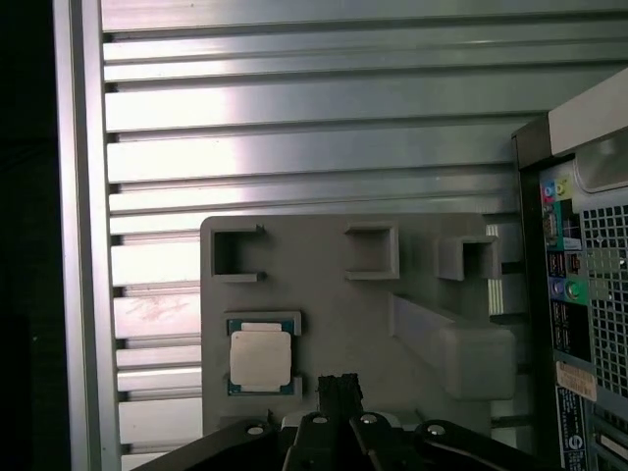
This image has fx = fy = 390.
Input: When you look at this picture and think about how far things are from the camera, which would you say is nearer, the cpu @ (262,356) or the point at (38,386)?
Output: the cpu @ (262,356)
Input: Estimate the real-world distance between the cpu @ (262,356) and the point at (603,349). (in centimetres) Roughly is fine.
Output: 22cm
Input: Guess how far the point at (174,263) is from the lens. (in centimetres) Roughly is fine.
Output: 30cm
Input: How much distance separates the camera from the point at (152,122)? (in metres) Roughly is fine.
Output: 0.30m
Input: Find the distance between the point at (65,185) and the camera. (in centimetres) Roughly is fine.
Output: 30cm
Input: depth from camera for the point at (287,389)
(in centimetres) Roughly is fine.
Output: 28cm
